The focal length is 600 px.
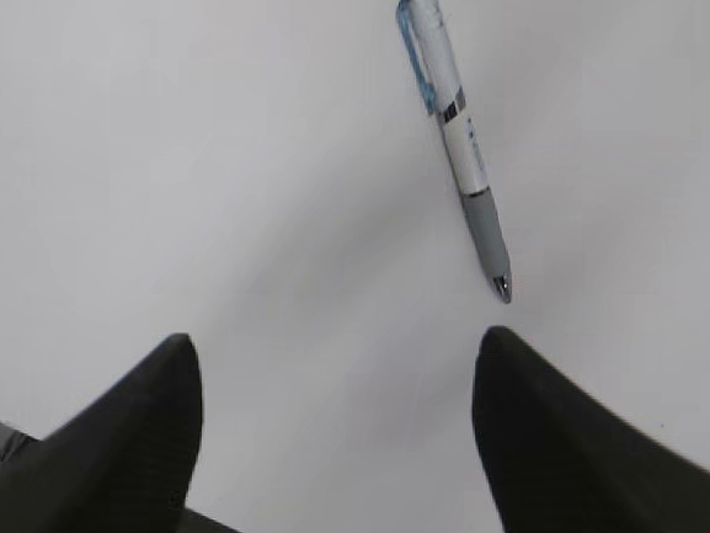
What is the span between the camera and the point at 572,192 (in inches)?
9.88

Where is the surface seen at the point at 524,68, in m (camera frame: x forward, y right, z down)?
(0.228, 0.064, -0.075)

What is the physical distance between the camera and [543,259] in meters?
0.261

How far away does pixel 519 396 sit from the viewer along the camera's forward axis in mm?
97

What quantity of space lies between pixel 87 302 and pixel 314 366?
0.097 meters

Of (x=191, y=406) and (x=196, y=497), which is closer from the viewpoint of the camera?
(x=191, y=406)

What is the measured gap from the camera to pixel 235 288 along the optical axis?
24.8 cm

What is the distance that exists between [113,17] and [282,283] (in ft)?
0.378

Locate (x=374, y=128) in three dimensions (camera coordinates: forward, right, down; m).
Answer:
(0.230, 0.008, -0.053)

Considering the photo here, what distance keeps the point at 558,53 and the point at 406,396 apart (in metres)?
0.159

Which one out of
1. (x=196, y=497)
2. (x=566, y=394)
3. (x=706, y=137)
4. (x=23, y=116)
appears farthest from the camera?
(x=196, y=497)

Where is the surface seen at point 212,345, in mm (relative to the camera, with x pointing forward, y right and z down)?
(258, -61, 33)

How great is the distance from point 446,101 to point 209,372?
0.150 meters

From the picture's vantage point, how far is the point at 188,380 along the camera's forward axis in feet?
0.353

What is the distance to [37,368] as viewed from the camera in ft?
0.827

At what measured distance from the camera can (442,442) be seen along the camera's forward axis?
295 millimetres

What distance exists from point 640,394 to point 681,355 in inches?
1.05

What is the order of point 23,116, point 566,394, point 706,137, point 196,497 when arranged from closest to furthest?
point 566,394 < point 23,116 < point 706,137 < point 196,497

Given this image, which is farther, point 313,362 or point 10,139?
point 313,362

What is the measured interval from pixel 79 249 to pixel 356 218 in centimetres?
10.8

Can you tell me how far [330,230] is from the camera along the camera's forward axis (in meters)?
0.243

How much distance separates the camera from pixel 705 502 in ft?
0.220

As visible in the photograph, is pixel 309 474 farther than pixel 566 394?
Yes
